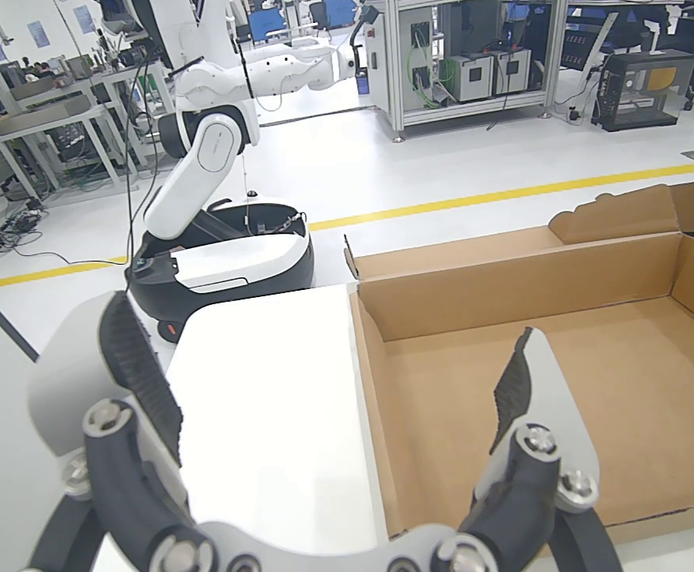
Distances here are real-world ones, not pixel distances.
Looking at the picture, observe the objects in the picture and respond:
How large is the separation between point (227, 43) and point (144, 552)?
122.2 cm

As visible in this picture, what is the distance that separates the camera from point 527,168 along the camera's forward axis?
233.2 centimetres

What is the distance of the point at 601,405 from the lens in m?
0.293

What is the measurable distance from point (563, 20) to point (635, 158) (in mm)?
1191

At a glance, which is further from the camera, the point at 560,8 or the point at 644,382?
the point at 560,8

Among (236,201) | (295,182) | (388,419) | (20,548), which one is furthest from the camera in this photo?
(295,182)

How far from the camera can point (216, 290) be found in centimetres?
129.8

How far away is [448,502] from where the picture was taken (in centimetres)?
24.7

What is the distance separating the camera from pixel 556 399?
0.323ft

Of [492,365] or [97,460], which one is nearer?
[97,460]

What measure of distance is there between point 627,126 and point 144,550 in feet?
11.053

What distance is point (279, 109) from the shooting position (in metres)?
4.102

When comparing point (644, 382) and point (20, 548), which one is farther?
point (20, 548)

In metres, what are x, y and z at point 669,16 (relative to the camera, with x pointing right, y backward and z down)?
(2.705, -3.180, -2.265)

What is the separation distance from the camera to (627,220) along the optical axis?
425 mm

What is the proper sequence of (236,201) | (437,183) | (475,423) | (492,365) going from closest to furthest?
1. (475,423)
2. (492,365)
3. (236,201)
4. (437,183)

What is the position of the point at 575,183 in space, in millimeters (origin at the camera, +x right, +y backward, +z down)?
(1237, -2122, -553)

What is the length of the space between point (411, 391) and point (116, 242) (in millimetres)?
2546

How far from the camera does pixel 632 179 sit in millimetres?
2087

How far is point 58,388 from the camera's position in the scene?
3.03 inches

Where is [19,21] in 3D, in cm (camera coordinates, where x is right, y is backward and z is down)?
(-352.9, -377.3, -288.1)

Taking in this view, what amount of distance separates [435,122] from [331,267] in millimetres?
2033

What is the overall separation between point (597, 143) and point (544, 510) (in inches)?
118.89
